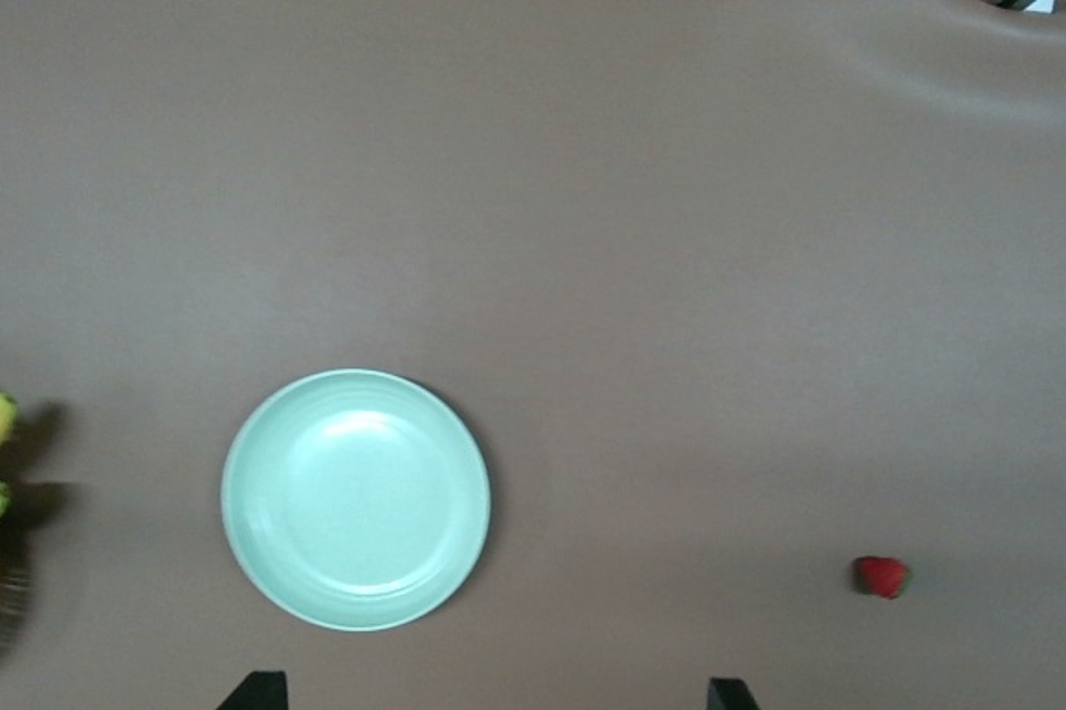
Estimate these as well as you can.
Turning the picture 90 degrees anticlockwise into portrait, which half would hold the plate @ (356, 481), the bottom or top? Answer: bottom
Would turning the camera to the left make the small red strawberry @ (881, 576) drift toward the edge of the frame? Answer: yes
